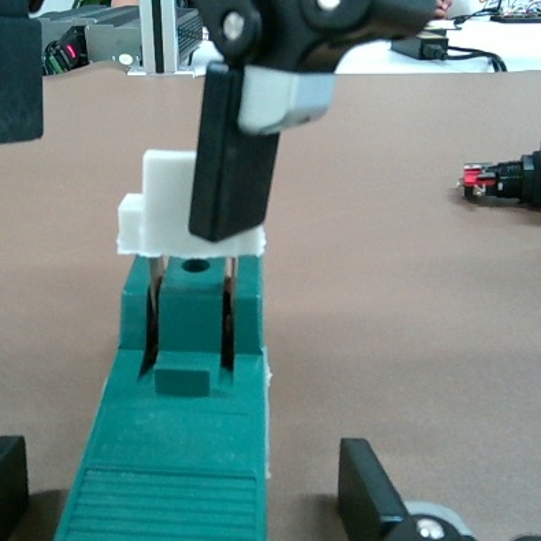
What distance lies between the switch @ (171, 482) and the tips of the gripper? about 5.0 centimetres
